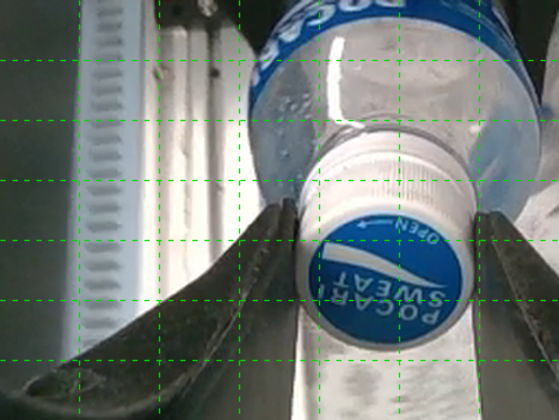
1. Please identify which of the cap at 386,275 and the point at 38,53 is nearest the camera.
Comparing the cap at 386,275 with the point at 38,53, the nearer to the camera is the cap at 386,275.
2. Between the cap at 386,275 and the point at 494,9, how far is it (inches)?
Between the point at 494,9 and the cap at 386,275, the distance is 3.9 in.
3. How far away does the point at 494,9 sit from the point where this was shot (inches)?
As far as I can tell, the point at 494,9 is 7.4 in from the camera.
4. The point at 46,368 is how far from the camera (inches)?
The distance from the camera to the point at 46,368 is 19.8 in.
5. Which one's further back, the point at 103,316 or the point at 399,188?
Measured from the camera, the farther of the point at 103,316 and the point at 399,188 is the point at 103,316.
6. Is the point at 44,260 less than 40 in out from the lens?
Yes
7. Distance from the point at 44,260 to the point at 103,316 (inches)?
Measured in 3D, the distance from the point at 103,316 to the point at 44,260 is 2.0 in.
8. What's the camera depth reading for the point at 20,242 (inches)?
The camera is separated from the point at 20,242 by 20.8 in.
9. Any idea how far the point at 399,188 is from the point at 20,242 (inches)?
From the point at 399,188 to the point at 20,242 it is 16.8 in.
